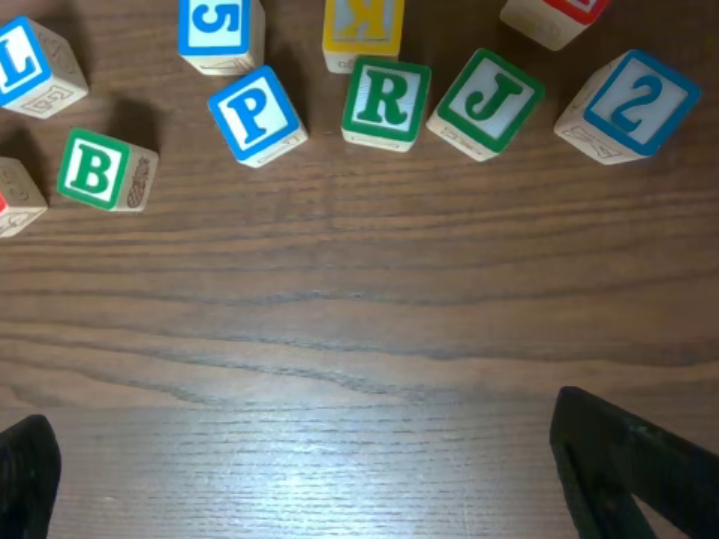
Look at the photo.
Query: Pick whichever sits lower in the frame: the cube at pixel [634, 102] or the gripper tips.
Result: The gripper tips.
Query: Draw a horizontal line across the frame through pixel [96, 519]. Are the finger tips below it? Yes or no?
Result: No.
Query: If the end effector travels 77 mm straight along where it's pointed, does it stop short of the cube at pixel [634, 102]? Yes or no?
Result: Yes.
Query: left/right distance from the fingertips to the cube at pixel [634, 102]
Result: Right 125 mm.
